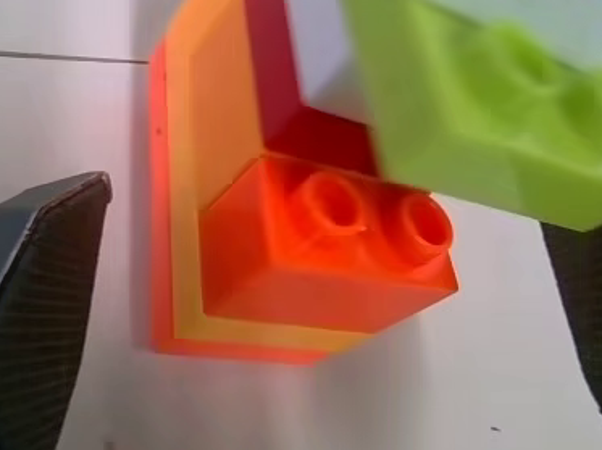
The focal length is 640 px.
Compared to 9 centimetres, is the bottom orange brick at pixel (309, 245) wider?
No.
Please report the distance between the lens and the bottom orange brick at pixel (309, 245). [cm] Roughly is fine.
9 centimetres.
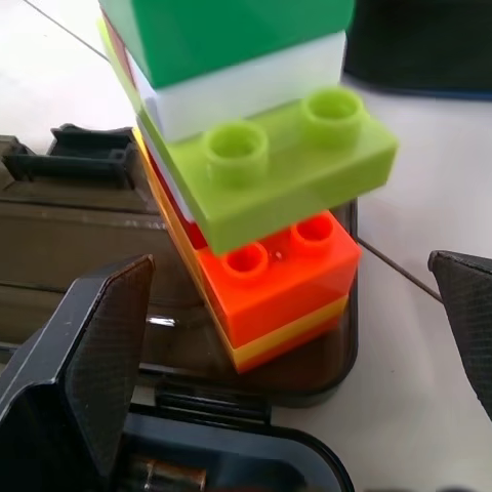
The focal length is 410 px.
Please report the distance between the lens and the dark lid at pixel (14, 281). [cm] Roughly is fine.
12 centimetres.
